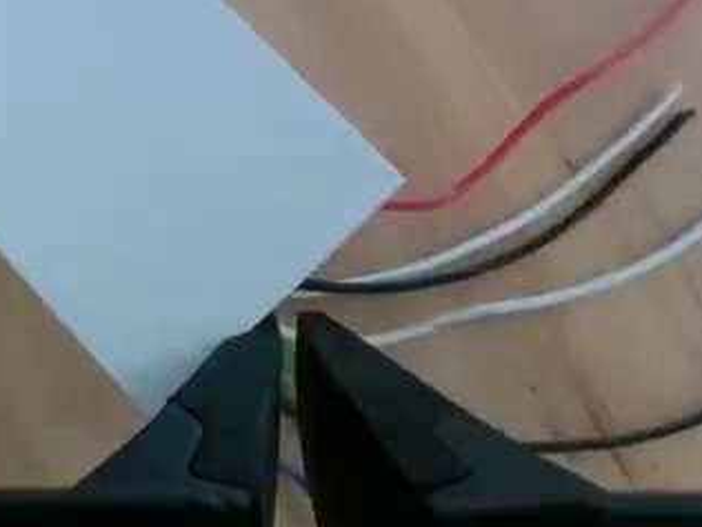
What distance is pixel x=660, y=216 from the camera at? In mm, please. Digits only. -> 170
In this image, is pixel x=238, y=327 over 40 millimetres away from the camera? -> Yes.
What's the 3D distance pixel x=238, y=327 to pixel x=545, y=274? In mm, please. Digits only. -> 87
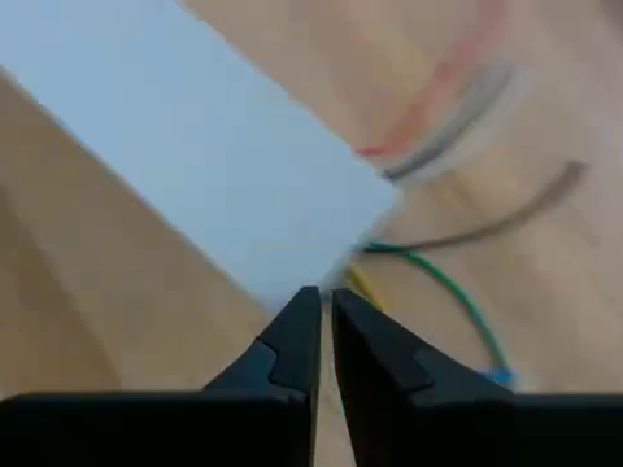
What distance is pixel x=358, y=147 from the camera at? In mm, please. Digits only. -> 172
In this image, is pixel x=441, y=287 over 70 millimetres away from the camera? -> Yes.
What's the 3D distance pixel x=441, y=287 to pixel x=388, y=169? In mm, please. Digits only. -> 51
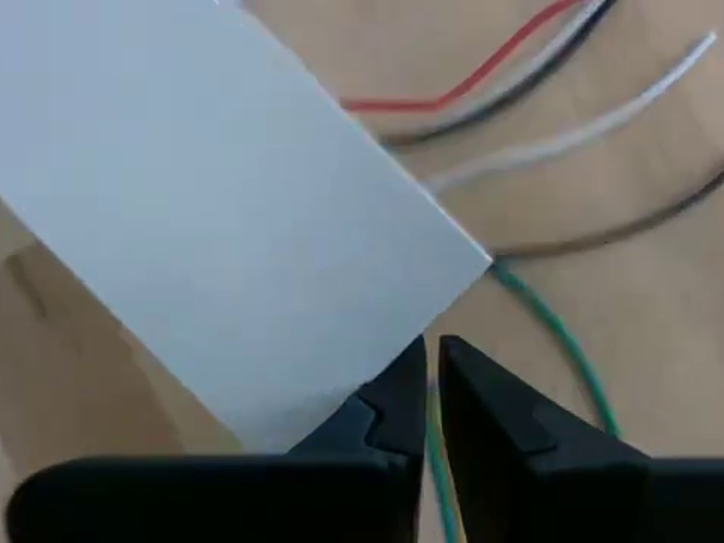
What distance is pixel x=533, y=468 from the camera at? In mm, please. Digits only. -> 55
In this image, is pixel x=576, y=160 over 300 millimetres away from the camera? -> No.
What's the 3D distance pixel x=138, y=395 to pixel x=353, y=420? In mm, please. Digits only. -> 88
